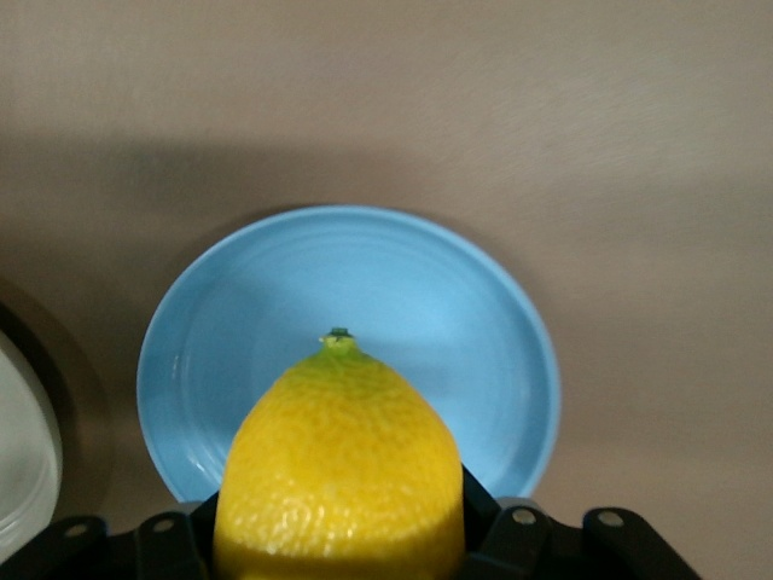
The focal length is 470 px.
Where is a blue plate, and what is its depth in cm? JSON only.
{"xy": [428, 305], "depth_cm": 22.2}
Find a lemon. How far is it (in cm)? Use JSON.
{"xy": [342, 486], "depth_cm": 9.3}
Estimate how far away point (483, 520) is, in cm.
10.9
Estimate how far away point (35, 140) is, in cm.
21.2
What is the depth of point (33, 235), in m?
0.23
